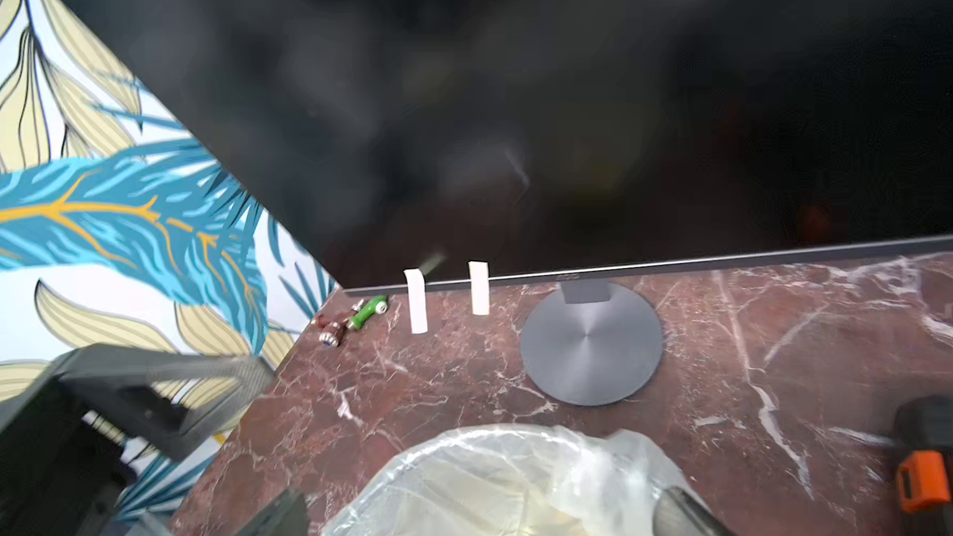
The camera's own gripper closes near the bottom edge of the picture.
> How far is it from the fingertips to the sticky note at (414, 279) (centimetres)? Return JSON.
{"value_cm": 36.3}
